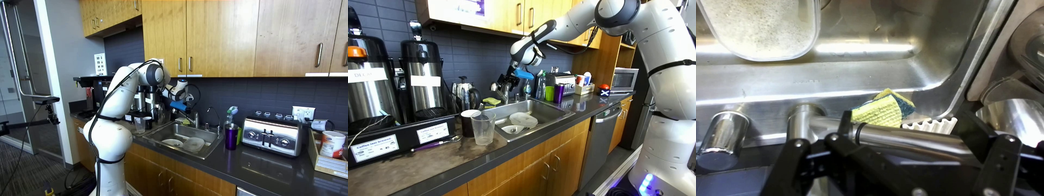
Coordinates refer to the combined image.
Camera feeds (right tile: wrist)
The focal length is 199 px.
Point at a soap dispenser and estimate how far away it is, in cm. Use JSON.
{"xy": [724, 139], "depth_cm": 24.5}
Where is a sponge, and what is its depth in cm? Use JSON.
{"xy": [878, 112], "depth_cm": 28.0}
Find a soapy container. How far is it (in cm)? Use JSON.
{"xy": [764, 27], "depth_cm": 29.6}
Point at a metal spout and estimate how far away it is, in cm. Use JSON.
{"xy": [913, 138], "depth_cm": 16.8}
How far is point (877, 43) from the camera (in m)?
0.393
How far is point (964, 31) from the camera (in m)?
0.300
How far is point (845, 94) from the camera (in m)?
0.305
